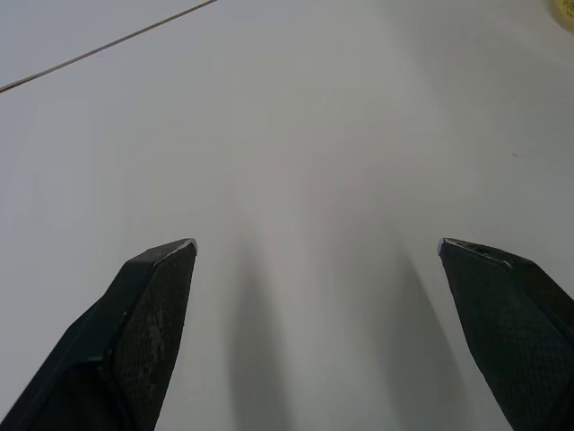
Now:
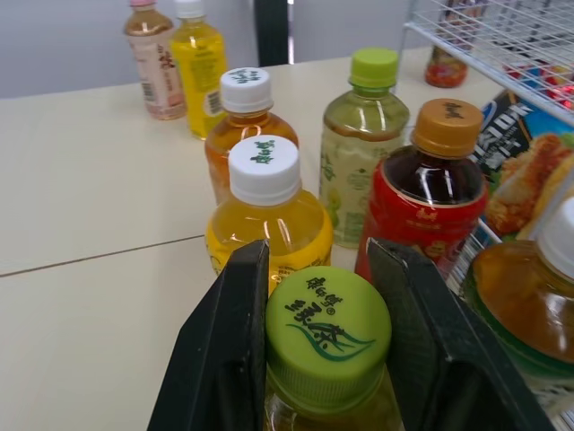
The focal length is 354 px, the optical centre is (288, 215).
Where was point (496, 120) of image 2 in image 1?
out of view
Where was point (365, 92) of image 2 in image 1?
out of view
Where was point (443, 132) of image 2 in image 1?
out of view
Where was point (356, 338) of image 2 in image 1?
moved
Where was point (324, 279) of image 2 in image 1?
moved
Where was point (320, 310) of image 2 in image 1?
moved
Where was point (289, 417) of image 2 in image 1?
moved
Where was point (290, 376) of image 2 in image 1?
moved
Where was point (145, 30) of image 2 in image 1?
out of view
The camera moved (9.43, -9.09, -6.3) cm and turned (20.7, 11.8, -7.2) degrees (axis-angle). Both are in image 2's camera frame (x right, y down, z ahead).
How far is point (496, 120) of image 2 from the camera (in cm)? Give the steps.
Match in image 1: out of view, so can't triangulate
Estimated depth ≈ 28.0 cm
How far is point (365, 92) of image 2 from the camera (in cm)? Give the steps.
Match in image 1: out of view, so can't triangulate
Estimated depth ≈ 23.3 cm
